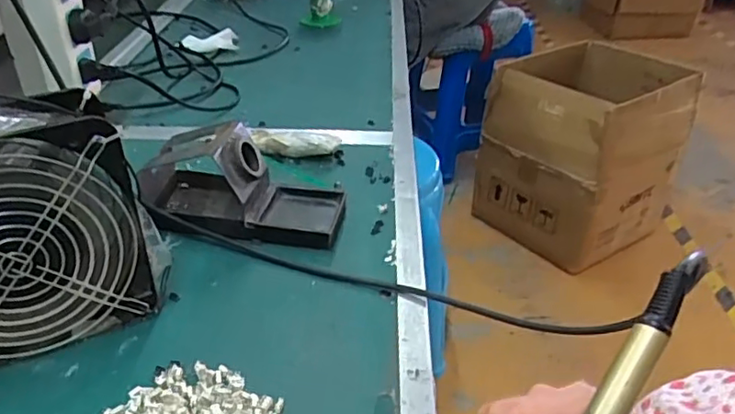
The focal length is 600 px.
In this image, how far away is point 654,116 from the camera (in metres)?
1.619

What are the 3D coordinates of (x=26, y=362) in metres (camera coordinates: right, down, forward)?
(-0.219, 0.099, 0.357)

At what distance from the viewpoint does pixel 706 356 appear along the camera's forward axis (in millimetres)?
1487

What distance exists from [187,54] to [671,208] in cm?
170.8

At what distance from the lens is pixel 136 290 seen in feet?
1.260

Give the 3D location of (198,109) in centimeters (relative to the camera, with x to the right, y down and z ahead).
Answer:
(-19.3, -11.1, 67.2)

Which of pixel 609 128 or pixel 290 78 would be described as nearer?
pixel 290 78

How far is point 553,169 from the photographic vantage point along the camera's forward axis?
1.632m

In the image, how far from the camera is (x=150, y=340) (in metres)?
0.376

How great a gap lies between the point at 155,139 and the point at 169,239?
19.3cm

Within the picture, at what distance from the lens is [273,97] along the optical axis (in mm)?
725

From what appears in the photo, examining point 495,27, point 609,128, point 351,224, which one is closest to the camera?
point 351,224

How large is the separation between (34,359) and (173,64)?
1.669ft

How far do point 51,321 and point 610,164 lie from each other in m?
1.456

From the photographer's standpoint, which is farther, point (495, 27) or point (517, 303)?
point (495, 27)

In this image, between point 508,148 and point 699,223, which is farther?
point 699,223

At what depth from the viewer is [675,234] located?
1920mm

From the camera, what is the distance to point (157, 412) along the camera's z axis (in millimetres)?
324

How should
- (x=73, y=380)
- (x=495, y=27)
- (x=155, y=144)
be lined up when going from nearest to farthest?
1. (x=73, y=380)
2. (x=155, y=144)
3. (x=495, y=27)

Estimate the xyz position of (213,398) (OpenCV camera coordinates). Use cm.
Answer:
(-9.0, 11.2, 33.4)

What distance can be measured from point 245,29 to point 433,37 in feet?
3.495

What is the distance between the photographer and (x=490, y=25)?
1.967 meters

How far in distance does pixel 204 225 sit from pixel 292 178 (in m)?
0.125
